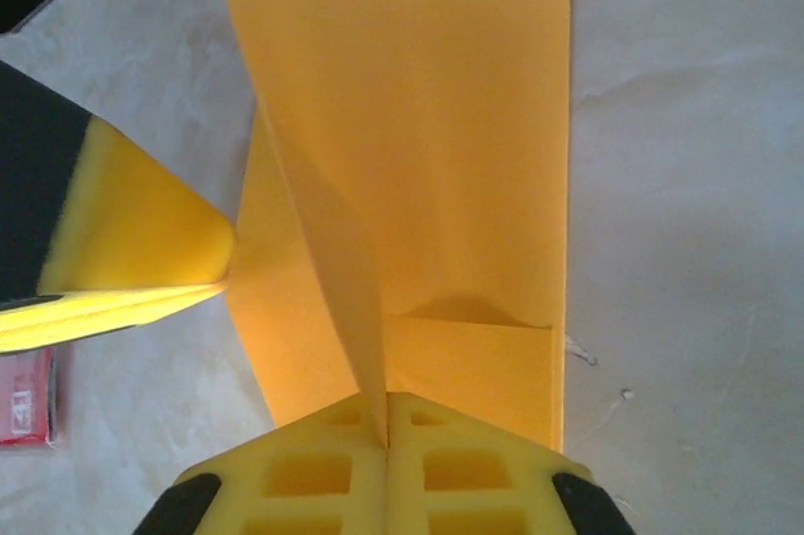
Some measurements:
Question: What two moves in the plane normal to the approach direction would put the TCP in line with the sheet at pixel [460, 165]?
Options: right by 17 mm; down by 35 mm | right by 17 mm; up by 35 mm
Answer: right by 17 mm; up by 35 mm

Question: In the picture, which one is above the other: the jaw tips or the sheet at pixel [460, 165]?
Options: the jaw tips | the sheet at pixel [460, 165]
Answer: the sheet at pixel [460, 165]

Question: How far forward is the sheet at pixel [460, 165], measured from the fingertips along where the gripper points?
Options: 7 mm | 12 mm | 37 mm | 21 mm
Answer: 37 mm

